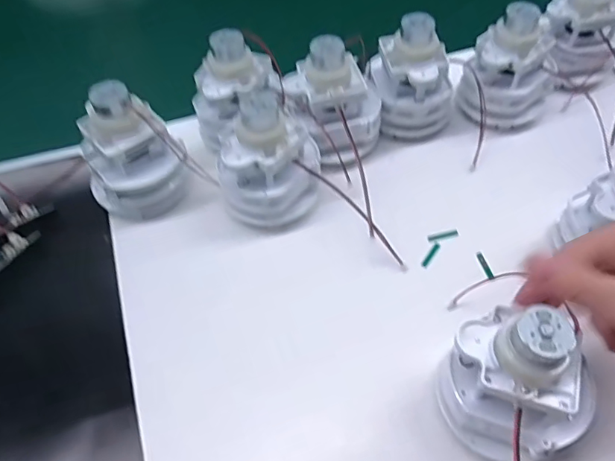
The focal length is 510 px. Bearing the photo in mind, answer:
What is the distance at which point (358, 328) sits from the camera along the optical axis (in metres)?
0.315

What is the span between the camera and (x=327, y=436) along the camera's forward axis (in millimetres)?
275

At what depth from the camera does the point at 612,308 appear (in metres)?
0.216

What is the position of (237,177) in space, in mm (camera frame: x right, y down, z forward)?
(-46, -35, 334)

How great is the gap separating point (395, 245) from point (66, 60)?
1.621 m

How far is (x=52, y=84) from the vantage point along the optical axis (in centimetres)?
164.0

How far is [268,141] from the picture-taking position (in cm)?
31.5

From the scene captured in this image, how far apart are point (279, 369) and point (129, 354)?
9.0cm

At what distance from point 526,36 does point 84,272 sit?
0.351m

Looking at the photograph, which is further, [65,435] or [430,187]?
[430,187]

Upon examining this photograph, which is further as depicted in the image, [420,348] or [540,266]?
[420,348]

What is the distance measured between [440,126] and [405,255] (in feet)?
0.419

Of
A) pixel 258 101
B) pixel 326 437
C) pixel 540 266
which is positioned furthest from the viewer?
pixel 258 101

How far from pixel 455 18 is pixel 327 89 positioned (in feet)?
2.741

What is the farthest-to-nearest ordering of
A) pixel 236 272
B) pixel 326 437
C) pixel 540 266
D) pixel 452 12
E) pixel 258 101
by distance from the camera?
pixel 452 12
pixel 236 272
pixel 258 101
pixel 326 437
pixel 540 266

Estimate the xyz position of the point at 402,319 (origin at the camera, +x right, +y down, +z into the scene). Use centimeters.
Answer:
(5.9, 5.6, 31.5)

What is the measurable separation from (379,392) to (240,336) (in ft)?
0.299

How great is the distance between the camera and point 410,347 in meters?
0.302

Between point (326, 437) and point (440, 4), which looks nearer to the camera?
point (326, 437)

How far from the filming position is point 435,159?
0.388 m

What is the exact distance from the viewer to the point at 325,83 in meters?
0.347

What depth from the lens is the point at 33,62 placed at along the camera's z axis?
1568 millimetres

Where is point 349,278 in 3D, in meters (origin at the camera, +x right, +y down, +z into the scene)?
(0.028, 0.032, 0.336)
